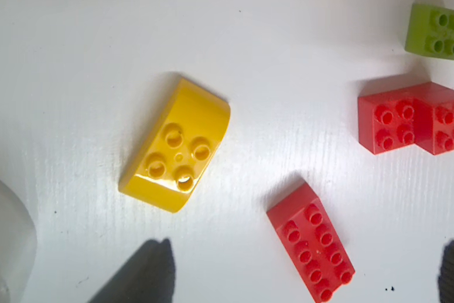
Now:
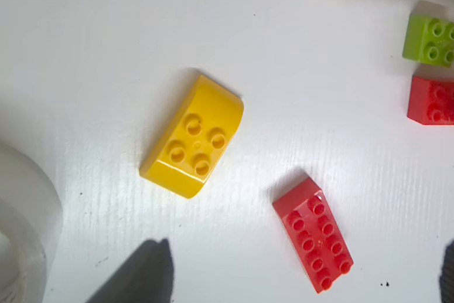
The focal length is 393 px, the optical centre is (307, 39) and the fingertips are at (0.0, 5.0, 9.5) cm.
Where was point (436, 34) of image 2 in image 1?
[441, 25]
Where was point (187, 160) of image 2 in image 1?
[169, 174]
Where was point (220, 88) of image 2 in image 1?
[204, 92]
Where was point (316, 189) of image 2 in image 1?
[312, 197]
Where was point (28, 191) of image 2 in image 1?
out of view
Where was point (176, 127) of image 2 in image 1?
[154, 139]
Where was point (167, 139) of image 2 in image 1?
[145, 152]
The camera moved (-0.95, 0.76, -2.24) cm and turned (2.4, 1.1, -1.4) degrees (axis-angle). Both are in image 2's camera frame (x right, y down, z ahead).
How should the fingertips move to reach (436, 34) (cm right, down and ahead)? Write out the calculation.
In image 1: (441, 25)
Lens distortion: small
With the camera's turn undone = (441, 25) rotated by (-2.4, -1.1, 1.4) degrees = (433, 45)
Parallax in y = 45 - 34 = 11 px
Pixels from centre = 45 - 39 = 6 px
Depth = (focal length * move down - pixels from centre * move ahead) / parallax = (393 * 0.76 - 6 * (-2.24)) / 11 = (298.68 - (-13.44)) / 11 = 312.12 / 11 = 28.4 cm
Right of the camera = (x - centre x) * depth / focal length = (436 - 307) * 28.4 / 393 = 9.3 cm
Down from the camera = (y - centre y) * depth / focal length = (34 - 39) * 28.4 / 393 = -0.4 cm
From the fingertips = (right, down, depth) - fingertips = (9.3, -0.4, 28.4) - (0.0, 5.0, 9.5) = (9.3, -5.4, 18.9) cm
Between the fingers? no
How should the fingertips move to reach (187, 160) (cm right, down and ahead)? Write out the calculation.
In image 1: (169, 174)
Lens distortion: small
With the camera's turn undone = (169, 174) rotated by (-2.4, -1.1, 1.4) degrees = (155, 190)
Parallax in x = 155 - 187 = -32 px
Pixels from centre = 155 - 307 = -152 px
Depth = (focal length * move right - pixels from centre * move ahead) / parallax = (393 * (-0.95) - (-152) * (-2.24)) / (-32) = (-373.35 - 340.48) / (-32) = -713.83 / (-32) = 22.3 cm
Right of the camera ~ -6.8 cm
Down from the camera ~ 6.4 cm
From the fingertips = (right, down, depth) - fingertips = (-6.8, 6.4, 22.3) - (0.0, 5.0, 9.5) = (-6.8, 1.4, 12.8) cm
Between the fingers? no
